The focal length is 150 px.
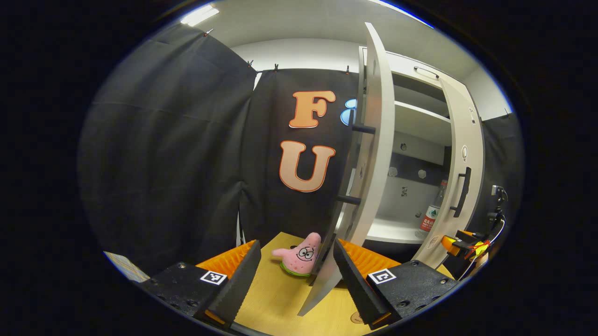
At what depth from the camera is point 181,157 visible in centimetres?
50.0

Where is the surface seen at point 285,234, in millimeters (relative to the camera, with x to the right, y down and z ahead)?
(-76, 430, 800)

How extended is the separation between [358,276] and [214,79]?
0.946 meters

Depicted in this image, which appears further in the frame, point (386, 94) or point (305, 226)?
point (305, 226)

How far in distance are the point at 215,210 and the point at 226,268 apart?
756mm

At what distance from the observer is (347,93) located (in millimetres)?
801

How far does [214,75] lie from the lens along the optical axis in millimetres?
556

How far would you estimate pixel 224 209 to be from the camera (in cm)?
73.8

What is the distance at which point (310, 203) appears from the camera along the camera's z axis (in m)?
0.823

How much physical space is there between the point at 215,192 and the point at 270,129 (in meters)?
0.543

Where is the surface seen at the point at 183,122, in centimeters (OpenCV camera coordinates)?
(-50.0, -24.1, 47.9)

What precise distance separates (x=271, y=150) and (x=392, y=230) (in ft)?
2.612

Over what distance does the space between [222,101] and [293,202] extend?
2.552ft

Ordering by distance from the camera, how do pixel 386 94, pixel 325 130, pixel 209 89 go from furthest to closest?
pixel 325 130, pixel 209 89, pixel 386 94

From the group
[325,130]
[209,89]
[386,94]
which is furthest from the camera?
[325,130]

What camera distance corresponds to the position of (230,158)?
775 mm

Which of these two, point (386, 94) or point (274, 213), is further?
point (274, 213)

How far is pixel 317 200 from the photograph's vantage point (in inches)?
31.98

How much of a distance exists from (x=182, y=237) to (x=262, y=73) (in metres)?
1.387

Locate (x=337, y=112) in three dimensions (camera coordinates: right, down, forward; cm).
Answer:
(23.4, -39.3, 80.5)

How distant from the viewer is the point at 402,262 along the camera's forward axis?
1.355ft

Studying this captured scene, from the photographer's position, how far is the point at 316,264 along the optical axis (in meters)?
0.394
